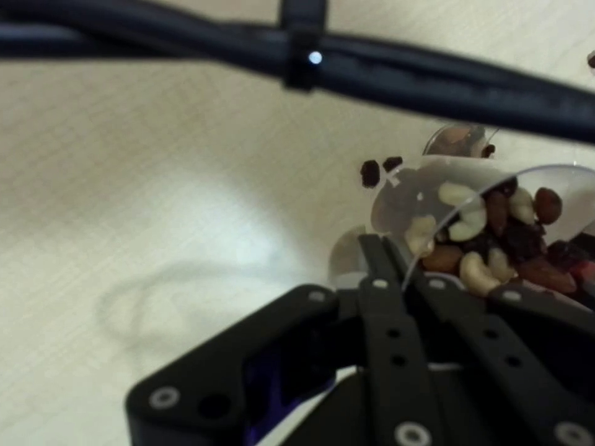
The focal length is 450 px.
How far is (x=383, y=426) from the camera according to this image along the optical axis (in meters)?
0.070

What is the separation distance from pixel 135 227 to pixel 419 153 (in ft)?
0.661

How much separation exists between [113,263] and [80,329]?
0.048 meters

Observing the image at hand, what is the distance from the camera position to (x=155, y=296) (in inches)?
11.69

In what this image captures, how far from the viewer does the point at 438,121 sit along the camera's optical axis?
326 millimetres

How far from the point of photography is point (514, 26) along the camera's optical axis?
32.6cm

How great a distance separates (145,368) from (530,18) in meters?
0.369

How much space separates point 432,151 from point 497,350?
255 millimetres

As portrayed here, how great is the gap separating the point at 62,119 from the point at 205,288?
13.4 cm

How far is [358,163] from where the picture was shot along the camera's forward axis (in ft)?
1.039

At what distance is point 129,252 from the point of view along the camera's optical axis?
282 millimetres

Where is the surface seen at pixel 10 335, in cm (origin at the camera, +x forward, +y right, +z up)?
(27.3, -17.0, -6.7)

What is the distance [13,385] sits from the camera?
0.283 meters

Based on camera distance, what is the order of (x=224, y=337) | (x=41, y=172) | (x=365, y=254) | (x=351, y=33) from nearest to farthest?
(x=224, y=337) < (x=365, y=254) < (x=41, y=172) < (x=351, y=33)

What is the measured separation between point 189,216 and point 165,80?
0.082m

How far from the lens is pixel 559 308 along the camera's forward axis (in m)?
0.114

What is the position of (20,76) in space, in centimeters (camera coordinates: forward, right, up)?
(23.3, -14.1, 7.4)

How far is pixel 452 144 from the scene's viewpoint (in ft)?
1.070

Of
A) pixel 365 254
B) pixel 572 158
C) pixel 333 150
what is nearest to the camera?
pixel 365 254

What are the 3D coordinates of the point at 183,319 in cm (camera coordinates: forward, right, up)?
(30.9, -7.7, -6.5)

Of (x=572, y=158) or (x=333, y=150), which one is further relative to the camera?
(x=572, y=158)

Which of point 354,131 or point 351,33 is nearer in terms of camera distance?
point 351,33

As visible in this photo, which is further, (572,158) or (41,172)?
(572,158)
